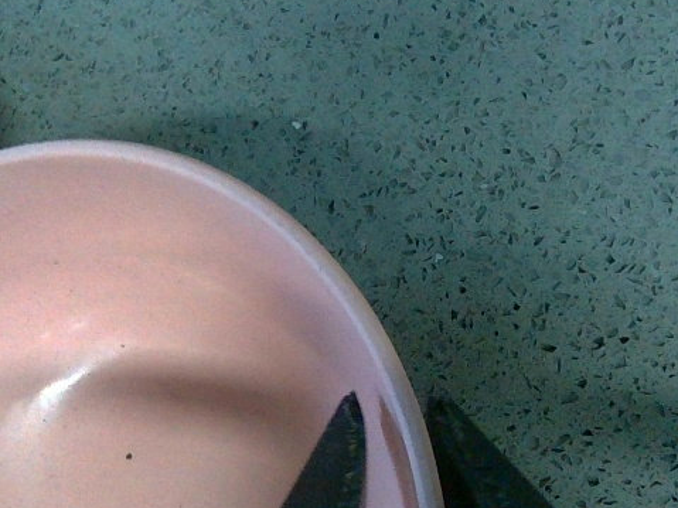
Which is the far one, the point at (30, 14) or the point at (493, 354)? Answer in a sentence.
The point at (30, 14) is the farther one.

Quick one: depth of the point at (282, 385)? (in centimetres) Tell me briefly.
Depth: 12.6 centimetres.

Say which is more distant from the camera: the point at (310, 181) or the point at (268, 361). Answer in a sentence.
The point at (310, 181) lies farther out.

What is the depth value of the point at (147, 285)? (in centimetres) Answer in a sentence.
The depth is 12.8 centimetres.

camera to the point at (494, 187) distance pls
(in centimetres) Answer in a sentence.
That's 14.4 centimetres.

